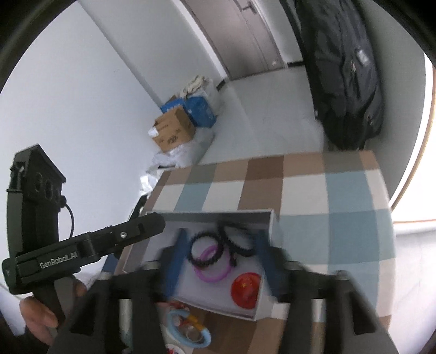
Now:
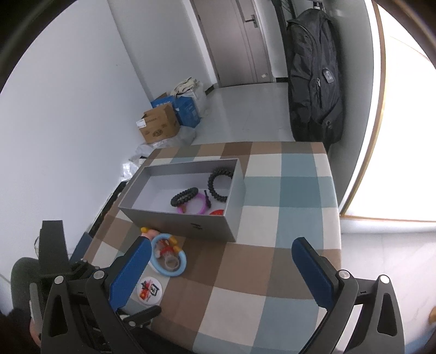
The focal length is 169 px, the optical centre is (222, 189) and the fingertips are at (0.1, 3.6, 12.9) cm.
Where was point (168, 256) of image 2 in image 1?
[190, 328]
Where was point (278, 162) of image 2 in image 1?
[322, 188]
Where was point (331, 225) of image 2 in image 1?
[388, 284]
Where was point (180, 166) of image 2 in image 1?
[193, 216]
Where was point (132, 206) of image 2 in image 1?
[141, 260]
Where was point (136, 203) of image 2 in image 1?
[146, 255]
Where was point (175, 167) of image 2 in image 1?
[187, 216]
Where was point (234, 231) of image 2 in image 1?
[269, 310]
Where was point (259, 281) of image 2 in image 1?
out of view
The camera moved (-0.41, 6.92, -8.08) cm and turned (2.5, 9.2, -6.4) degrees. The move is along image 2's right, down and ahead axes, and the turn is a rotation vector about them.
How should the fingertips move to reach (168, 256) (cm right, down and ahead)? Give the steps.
In image 1: (190, 328)
Lens distortion: too large to triangulate
Estimated depth ≈ 20.6 cm
Right of the camera ≈ -7.2 cm
Down from the camera ≈ 9.1 cm
From the fingertips = (right, down, depth) - fingertips = (-7.2, 9.1, 20.6) - (0.1, 3.6, 12.9) = (-7.3, 5.5, 7.7) cm
If I closed now, would that point be between the fingertips? no
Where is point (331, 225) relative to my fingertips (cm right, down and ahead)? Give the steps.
In image 1: (388, 284)
Lens distortion: too large to triangulate
Estimated depth ≈ 18.3 cm
Right of the camera ≈ 14.3 cm
Down from the camera ≈ 4.7 cm
From the fingertips = (right, down, depth) - fingertips = (14.3, 4.7, 18.3) - (0.1, 3.6, 12.9) = (14.2, 1.1, 5.4) cm
If I closed now, would that point be between the fingertips? no
